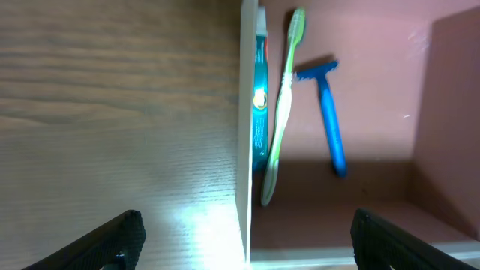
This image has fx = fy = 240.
(1) Determine if the end effector, advanced 8 cm along its pointing direction, would still be short of the container at <402, 43>.
Solution: Yep
(2) To get the tool pointing straight at the green-and-white toothbrush at <297, 23>, which way do I go and by how much? I need it in centimetres. Reply in plain English.
Solution: The alignment correction needed for the green-and-white toothbrush at <297, 23> in the gripper's own frame is 4.9 cm right and 6.7 cm up.
(3) How far should I advance the hand so its fingertips are level with the green-and-white toothbrush at <297, 23>? I need it in centimetres. Reply in plain English.
Solution: Along the gripper's pointing direction, the green-and-white toothbrush at <297, 23> lies ahead of the fingertips by 16.5 cm.
(4) Is the blue razor at <317, 72> left or right of the robot hand? Reply in plain English.
Solution: Horizontally, the blue razor at <317, 72> is offset from the gripper to the right.
(5) Along the gripper's forward direction, how far do the fingertips have left to the blue razor at <317, 72>? I need it in centimetres. Reply in plain English.
Solution: The approach-axis offset between the TCP and the blue razor at <317, 72> is 16.2 cm.
